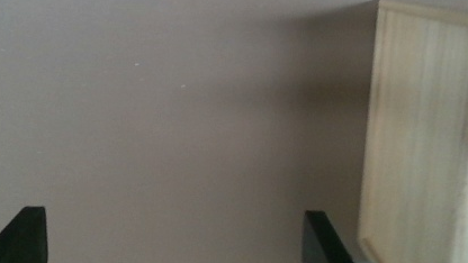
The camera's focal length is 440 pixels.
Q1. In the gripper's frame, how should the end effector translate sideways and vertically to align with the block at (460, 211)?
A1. 24.0 cm right, 8.3 cm down

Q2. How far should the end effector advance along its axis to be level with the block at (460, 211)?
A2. about 21.6 cm

